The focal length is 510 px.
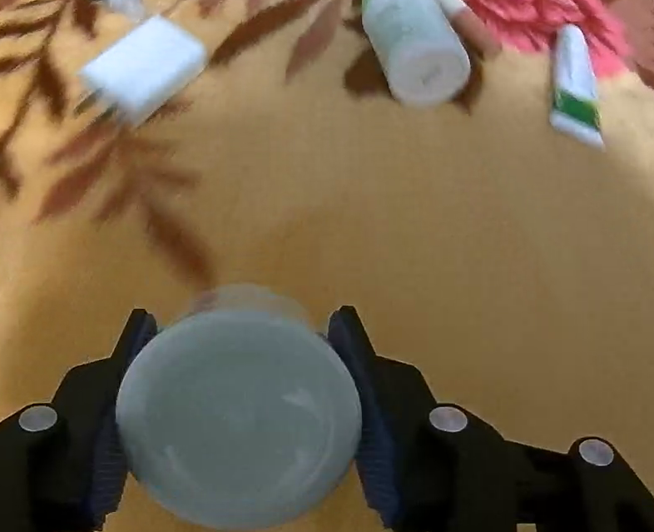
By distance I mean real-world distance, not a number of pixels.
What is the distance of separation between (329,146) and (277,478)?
0.183 m

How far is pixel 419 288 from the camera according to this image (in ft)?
0.603

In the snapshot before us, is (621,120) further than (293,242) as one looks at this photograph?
Yes

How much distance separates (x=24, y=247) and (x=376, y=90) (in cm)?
19.6

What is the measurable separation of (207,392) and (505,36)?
0.334 m

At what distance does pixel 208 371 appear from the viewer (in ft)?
0.268

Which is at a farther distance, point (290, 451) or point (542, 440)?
point (542, 440)

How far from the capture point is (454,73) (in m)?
0.259

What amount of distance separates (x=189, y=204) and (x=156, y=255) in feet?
0.103

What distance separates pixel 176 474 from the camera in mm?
80

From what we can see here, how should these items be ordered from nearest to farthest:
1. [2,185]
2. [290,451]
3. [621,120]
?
1. [290,451]
2. [2,185]
3. [621,120]

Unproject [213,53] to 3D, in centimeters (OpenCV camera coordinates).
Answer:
(-6.0, -11.5, 25.6)

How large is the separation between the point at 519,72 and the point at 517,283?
0.179m

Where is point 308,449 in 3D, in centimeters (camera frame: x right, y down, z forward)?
(-0.2, 3.0, 8.1)

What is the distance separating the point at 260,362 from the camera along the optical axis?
8.4cm

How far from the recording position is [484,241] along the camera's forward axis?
0.673 feet

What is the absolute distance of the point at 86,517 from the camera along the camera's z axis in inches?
2.50

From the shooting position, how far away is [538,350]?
173 millimetres

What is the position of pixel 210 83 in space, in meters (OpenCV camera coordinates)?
(-0.058, -0.093, 0.246)

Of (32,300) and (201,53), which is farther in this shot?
(201,53)

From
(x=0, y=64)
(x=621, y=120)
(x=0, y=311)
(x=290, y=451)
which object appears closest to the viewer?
(x=290, y=451)

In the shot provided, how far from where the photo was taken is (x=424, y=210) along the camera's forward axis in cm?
21.6

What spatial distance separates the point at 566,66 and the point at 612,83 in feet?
0.201
